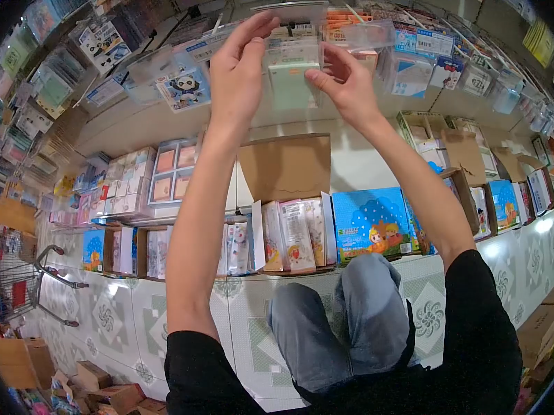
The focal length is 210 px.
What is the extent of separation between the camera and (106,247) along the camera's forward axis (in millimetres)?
809

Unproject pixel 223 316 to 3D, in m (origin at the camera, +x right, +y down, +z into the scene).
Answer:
(-0.232, 0.473, 0.819)

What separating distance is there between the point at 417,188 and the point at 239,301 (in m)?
0.807

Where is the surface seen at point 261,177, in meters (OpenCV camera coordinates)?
(-0.043, -0.084, 0.598)

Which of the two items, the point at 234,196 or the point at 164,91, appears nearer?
the point at 164,91

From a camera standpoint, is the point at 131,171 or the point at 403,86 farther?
the point at 131,171

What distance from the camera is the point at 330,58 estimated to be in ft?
0.810

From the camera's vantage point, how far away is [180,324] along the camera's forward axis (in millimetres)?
235

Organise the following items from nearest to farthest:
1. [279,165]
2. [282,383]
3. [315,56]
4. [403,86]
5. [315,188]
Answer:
[315,56], [403,86], [279,165], [315,188], [282,383]

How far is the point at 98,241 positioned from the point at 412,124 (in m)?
1.648

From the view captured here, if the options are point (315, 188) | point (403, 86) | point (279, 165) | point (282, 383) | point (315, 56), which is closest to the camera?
point (315, 56)

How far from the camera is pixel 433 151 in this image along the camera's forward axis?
663mm

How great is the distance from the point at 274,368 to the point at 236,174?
84.3 cm

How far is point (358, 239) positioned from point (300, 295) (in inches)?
9.49

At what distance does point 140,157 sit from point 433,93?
1.335m

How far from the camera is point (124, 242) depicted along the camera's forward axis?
2.577ft

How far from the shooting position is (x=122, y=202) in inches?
28.40

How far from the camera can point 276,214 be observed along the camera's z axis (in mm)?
676

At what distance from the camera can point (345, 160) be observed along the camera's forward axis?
29.56 inches

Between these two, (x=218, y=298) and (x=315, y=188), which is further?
(x=218, y=298)

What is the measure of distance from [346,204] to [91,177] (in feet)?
4.208

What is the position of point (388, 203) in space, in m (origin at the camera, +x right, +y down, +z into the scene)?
(0.362, -0.015, 0.625)

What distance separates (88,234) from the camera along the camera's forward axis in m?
0.848
